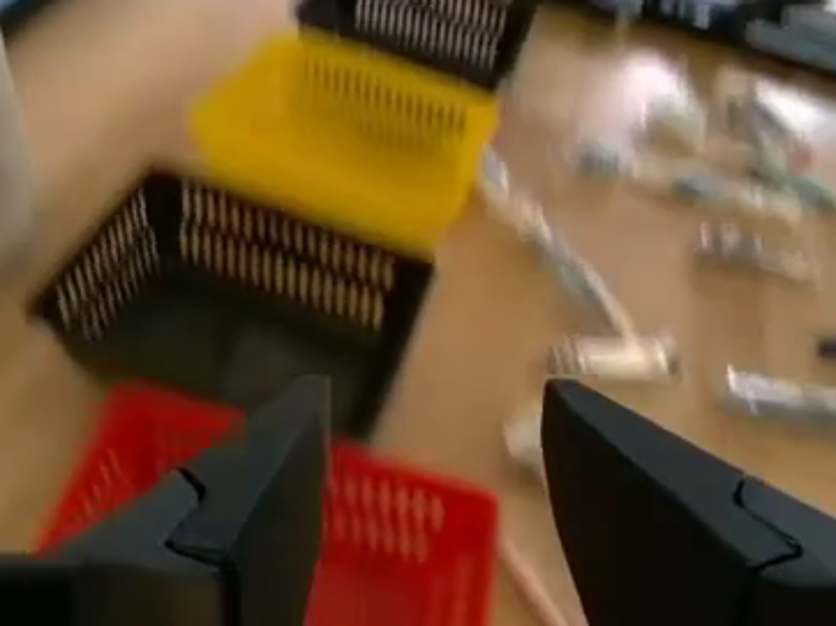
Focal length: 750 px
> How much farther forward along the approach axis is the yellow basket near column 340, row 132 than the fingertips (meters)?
0.394m.
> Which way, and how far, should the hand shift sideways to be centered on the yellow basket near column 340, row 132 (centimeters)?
Something like 2.7cm left.
